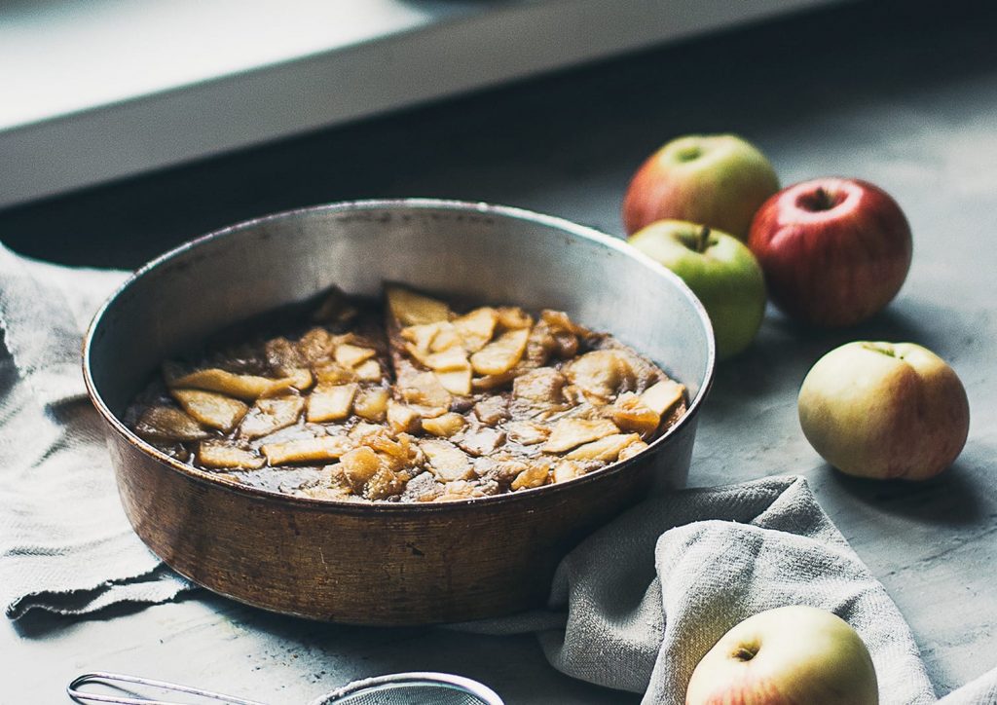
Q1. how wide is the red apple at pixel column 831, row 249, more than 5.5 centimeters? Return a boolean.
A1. true

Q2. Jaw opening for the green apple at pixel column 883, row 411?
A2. 7.1 centimeters, roughly.

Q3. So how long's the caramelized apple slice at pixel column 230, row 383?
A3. It's about 5.8 centimeters long.

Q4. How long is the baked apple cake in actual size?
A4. around 23.4 centimeters

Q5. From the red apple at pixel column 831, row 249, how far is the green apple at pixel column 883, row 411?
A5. Around 13.5 centimeters, point to point.

